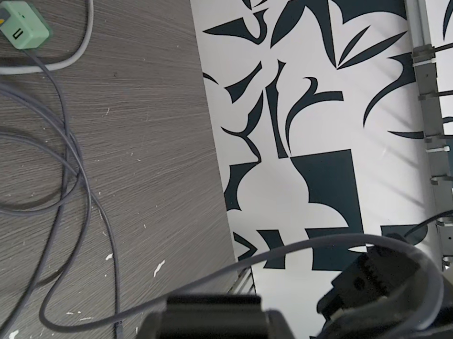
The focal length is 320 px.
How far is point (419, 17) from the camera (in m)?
0.61
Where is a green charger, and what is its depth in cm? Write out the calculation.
Pixel: (25, 29)
Edge pixels: (5, 36), (37, 10)
Size in the image = sqrt((37 - 5)^2 + (36 - 10)^2) = 41 px
Physical size ≈ 4.3 cm
Distance from the camera = focal length * physical size / size in the image = 320 * 4.3 / 41 = 33.6 cm
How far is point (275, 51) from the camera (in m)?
0.75
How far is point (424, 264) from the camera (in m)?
0.13
